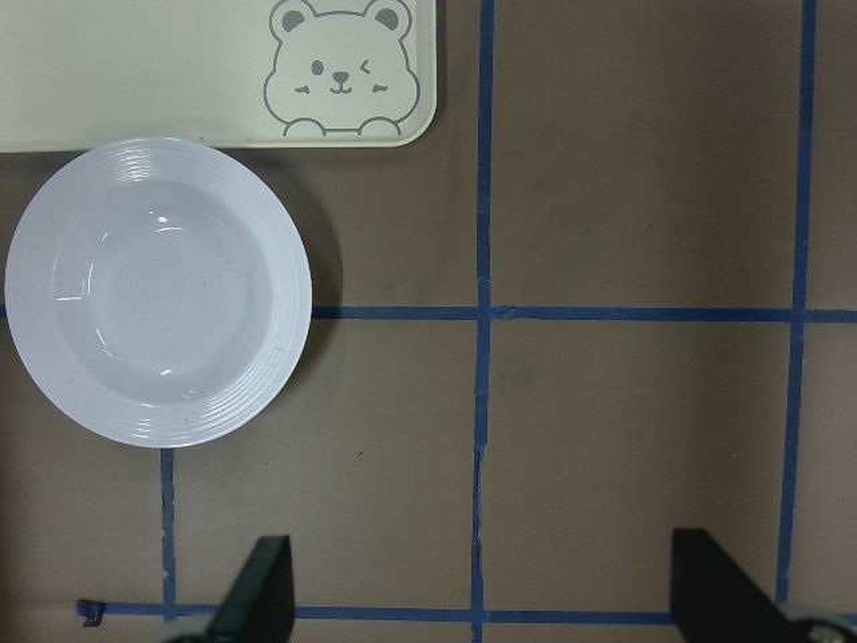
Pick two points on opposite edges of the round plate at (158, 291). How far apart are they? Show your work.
Physical size ≈ 22.2 cm
Edges: (158, 138), (158, 446)
Size in pixels = 446 - 138 = 308 px
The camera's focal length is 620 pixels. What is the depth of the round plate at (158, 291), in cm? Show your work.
Depth = focal length * physical size / size in pixels = 620 * 22.2 / 308 = 44.7 cm
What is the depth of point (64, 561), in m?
0.498
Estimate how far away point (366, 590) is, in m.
0.494
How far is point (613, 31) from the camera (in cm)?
45.9
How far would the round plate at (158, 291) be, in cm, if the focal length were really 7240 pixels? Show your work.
Depth = focal length * physical size / size in pixels = 7240 * 22.2 / 308 = 521.8 cm
